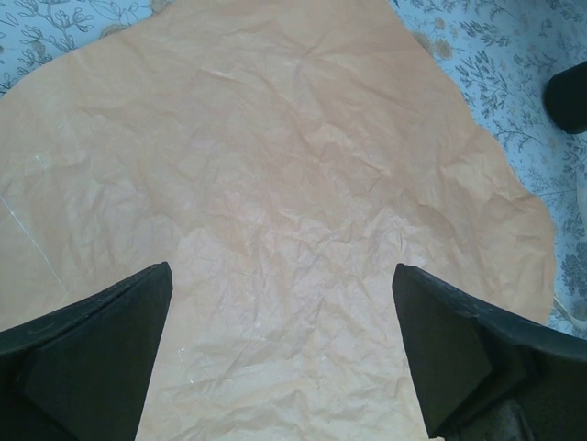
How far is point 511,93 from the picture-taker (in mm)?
572

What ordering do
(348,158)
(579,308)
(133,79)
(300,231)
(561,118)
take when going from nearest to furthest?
(133,79) → (300,231) → (348,158) → (579,308) → (561,118)

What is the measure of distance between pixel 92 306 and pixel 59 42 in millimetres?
308

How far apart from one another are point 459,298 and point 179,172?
0.28 metres

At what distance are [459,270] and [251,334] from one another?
0.25 m

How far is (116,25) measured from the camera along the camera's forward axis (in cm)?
33.7

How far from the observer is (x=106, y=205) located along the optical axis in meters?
0.30

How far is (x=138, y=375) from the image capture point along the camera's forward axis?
118 millimetres

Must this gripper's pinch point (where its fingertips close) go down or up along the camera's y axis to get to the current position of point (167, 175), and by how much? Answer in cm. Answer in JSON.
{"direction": "up", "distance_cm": 5.8}

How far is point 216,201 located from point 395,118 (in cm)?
24.1

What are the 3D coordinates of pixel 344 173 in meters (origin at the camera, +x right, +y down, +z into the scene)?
(0.053, -0.049, 0.411)

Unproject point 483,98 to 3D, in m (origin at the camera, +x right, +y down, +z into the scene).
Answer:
(0.261, -0.167, 0.542)

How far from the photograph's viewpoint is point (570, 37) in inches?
26.61

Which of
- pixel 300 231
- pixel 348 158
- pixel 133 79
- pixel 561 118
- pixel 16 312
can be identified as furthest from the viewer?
pixel 561 118

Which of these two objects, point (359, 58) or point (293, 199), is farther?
point (359, 58)

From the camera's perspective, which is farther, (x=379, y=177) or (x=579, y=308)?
(x=579, y=308)

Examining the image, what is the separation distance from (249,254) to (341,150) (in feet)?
0.50

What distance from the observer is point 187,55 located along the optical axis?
0.36 meters

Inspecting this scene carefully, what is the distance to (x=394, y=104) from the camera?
0.46 m

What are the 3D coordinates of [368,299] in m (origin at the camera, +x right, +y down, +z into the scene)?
(0.075, 0.080, 0.397)

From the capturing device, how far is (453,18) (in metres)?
0.54

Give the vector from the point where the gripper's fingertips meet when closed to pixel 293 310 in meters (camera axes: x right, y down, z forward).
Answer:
(0.004, 0.063, 0.211)

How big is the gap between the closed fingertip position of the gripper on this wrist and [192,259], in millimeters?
194

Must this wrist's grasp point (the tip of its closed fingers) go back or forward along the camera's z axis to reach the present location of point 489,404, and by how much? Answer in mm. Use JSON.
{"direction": "back", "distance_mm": 70}

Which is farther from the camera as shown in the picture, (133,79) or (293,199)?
(293,199)

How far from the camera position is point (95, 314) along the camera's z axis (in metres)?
0.09
